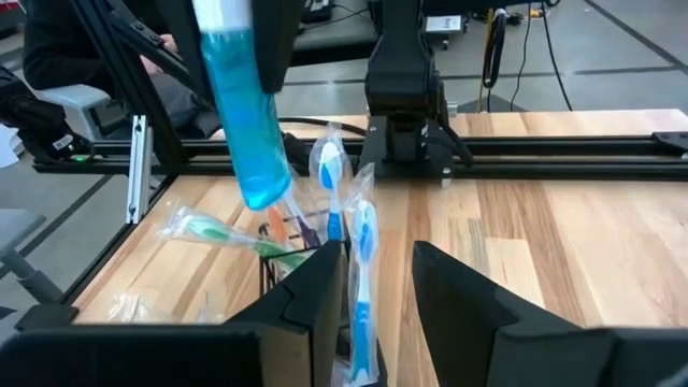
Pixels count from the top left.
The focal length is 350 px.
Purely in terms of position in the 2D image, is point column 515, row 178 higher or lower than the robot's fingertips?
Point column 515, row 178 is higher in the 2D image.
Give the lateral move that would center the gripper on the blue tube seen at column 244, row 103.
The lateral shift required before the jaws line up with the blue tube seen at column 244, row 103 is 1.9 inches left.
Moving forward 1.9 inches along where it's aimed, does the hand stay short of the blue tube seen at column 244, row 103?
No.
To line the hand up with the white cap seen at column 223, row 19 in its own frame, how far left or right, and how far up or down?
To center the white cap seen at column 223, row 19 on the tool axis, the gripper moves 2.0 inches left and 2.7 inches up.
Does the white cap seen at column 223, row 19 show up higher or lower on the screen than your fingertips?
In the picture, the white cap seen at column 223, row 19 appears higher than the fingertips.
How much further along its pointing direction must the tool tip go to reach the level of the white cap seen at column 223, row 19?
The remaining forward travel before the fingers are even with the white cap seen at column 223, row 19 is 1.2 inches.
